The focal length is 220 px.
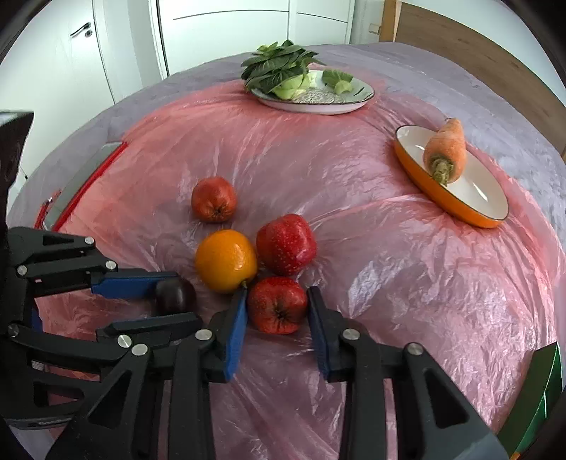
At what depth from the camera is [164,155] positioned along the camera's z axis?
0.18m

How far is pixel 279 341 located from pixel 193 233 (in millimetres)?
89

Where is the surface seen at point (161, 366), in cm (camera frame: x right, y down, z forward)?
(-4.2, 4.7, 6.1)

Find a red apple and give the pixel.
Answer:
(277, 304)

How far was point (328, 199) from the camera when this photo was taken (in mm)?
152

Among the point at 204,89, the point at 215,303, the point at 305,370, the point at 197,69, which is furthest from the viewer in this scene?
the point at 197,69

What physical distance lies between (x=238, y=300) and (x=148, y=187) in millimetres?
128

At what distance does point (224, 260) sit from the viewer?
114mm

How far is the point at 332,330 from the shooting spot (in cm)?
8.0

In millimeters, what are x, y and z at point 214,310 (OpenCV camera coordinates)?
(-35, 41, 116)

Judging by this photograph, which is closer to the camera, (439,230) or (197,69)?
(439,230)

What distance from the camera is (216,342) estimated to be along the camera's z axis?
0.07 m

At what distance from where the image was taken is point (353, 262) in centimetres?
12.1

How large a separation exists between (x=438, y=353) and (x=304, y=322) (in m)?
0.08

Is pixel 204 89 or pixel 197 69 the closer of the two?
pixel 204 89

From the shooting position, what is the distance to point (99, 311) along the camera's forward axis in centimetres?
10.4

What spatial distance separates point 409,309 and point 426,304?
0.01 meters

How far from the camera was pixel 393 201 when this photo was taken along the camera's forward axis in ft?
0.51
